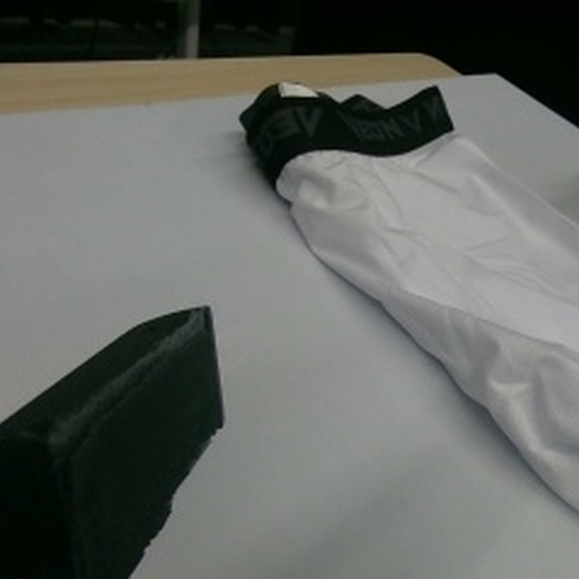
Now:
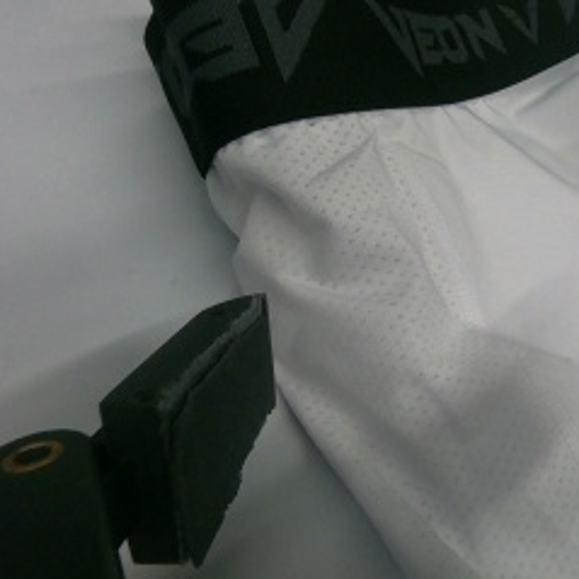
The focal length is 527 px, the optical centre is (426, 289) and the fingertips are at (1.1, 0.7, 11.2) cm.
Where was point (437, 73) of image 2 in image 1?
[371, 144]
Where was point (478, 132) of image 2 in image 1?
[395, 168]
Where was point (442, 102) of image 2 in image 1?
[375, 154]
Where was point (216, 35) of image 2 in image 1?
[283, 122]
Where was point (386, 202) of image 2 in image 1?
[354, 180]
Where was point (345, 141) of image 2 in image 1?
[335, 158]
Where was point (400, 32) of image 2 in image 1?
[353, 126]
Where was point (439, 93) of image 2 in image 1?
[373, 151]
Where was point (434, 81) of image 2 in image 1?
[370, 146]
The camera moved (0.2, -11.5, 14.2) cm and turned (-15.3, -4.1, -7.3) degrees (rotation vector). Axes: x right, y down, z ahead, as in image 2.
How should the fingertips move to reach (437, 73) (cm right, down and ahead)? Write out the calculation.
In image 1: (371, 144)
Lens distortion: small
With the camera's turn undone = (371, 144) rotated by (15.3, 4.1, 7.3) degrees = (435, -27)
Shift in y = -27 − 73 = -100 px
Pixels from centre = -27 − 289 = -316 px
Depth = (focal length × move down − pixels from centre × move ahead) ÷ shift = (527 × (-11.5) − (-316) × 14.2) ÷ (-100) = (-6060.5 − (-4487.2)) ÷ (-100) = -1573.3 ÷ (-100) = 15.7 cm
Right of the camera = (x − centre x) × depth ÷ focal length = (437 − 426) × 15.7 ÷ 527 = 0.3 cm
Down from the camera = (y − centre y) × depth ÷ focal length = (73 − 289) × 15.7 ÷ 527 = -6.4 cm
Offset = (right, down, depth) − fingertips = (0.3, -6.4, 15.7) − (1.1, 0.7, 11.2) = (-0.8, -7.1, 4.5) cm
Between the fingers? no
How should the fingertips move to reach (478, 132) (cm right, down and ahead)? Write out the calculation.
In image 1: (395, 168)
Lens distortion: small
With the camera's turn undone = (395, 168) rotated by (15.3, 4.1, 7.3) degrees = (459, 6)
Shift in y = 6 − 132 = -126 px
Pixels from centre = 6 − 289 = -283 px
Depth = (focal length × move down − pixels from centre × move ahead) ÷ shift = (527 × (-11.5) − (-283) × 14.2) ÷ (-126) = (-6060.5 − (-4018.6)) ÷ (-126) = -2041.9 ÷ (-126) = 16.2 cm
Right of the camera = (x − centre x) × depth ÷ focal length = (478 − 426) × 16.2 ÷ 527 = 1.6 cm
Down from the camera = (y − centre y) × depth ÷ focal length = (132 − 289) × 16.2 ÷ 527 = -4.8 cm
Offset = (right, down, depth) − fingertips = (1.6, -4.8, 16.2) − (1.1, 0.7, 11.2) = (0.5, -5.5, 5.0) cm
Between the fingers? no
